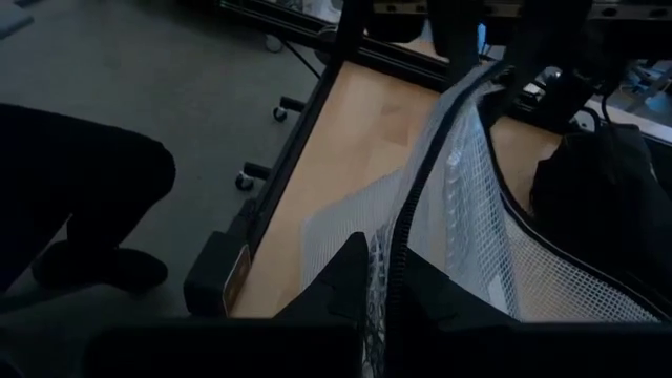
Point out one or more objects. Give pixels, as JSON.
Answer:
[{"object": "black zipper band", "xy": [404, 236]}]

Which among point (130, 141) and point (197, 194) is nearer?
point (130, 141)

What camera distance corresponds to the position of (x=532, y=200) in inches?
16.18

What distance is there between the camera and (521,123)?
0.554 meters

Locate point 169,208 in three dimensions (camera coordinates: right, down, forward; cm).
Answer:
(-60.5, 6.3, 121.6)

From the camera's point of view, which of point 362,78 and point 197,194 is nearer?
point 362,78

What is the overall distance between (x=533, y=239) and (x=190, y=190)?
3.933 feet

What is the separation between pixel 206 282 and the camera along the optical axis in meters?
0.212

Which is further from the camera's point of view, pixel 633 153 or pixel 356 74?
pixel 356 74

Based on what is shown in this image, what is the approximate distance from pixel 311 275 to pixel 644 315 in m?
0.292

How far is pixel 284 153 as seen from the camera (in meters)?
0.375

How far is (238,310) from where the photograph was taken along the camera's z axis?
256mm

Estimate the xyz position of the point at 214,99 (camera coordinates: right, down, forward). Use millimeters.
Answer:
(-599, -442, 1644)

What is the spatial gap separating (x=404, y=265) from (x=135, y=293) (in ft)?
3.774

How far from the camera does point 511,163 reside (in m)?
0.473

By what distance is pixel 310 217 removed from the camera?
0.328m

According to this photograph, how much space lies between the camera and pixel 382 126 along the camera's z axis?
45.3 cm

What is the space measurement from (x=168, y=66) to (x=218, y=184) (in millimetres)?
814
